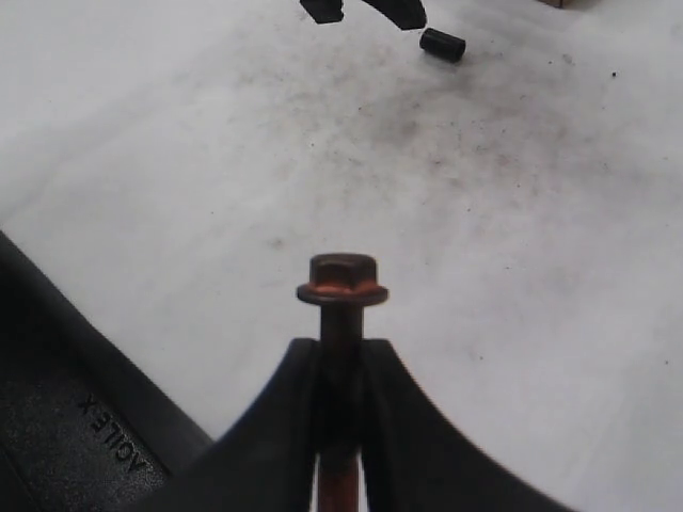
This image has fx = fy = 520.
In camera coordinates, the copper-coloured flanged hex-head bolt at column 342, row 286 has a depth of 4.3 in.
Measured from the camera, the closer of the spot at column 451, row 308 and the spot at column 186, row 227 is the spot at column 451, row 308.
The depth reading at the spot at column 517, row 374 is 11.8 in.
